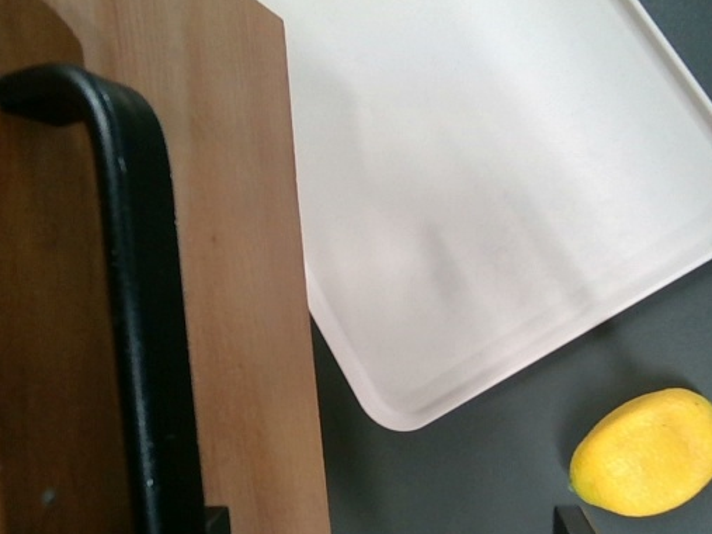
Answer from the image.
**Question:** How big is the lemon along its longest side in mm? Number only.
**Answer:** 79

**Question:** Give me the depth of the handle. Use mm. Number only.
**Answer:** 102

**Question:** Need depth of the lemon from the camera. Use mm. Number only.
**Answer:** 273

